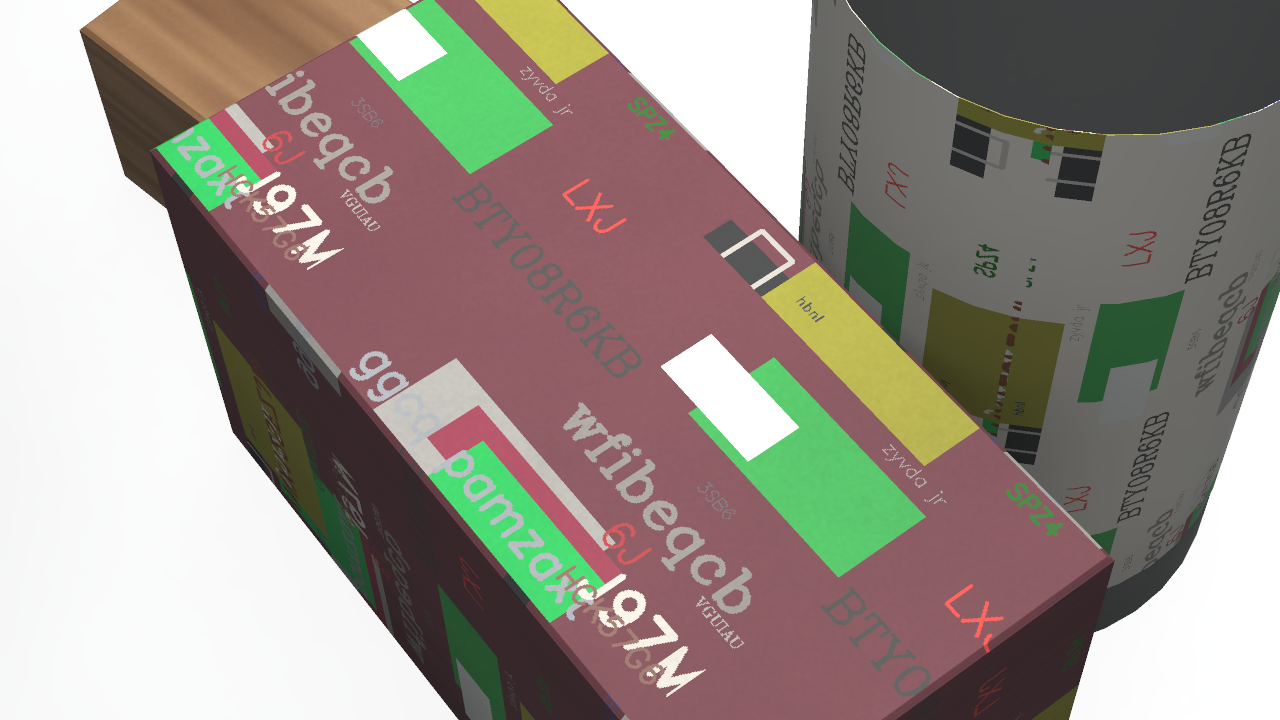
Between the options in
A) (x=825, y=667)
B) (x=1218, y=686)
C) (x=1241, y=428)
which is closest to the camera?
(x=825, y=667)

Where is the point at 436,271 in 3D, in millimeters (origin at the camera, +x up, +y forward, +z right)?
(12, 340, -28)

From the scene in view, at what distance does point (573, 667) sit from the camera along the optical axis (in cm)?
30.8

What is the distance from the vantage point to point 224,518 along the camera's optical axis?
1.340 ft

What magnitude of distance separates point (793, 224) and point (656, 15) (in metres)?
0.055

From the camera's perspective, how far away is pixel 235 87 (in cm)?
40.6

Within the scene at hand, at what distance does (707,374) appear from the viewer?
330 mm

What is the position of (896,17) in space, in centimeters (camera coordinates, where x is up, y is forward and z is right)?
(4.0, 28.7, 3.0)

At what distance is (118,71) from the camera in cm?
41.4

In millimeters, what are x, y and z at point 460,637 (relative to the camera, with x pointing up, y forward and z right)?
(-40, 353, -26)

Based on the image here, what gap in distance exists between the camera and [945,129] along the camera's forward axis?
294 mm

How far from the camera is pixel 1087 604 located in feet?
1.048

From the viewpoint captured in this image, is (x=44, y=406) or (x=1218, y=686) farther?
(x=44, y=406)

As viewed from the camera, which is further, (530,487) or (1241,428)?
(1241,428)

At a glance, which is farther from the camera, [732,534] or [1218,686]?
[1218,686]

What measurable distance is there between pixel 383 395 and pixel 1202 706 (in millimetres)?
144

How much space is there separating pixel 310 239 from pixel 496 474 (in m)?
0.047

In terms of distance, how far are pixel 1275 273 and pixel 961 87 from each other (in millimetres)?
68

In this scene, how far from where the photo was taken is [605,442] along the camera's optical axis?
0.324 metres

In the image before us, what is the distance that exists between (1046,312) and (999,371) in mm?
16

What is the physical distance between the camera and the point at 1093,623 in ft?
1.073

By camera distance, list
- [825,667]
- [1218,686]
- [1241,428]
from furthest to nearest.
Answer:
[1241,428] → [1218,686] → [825,667]

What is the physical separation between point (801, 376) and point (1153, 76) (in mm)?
72
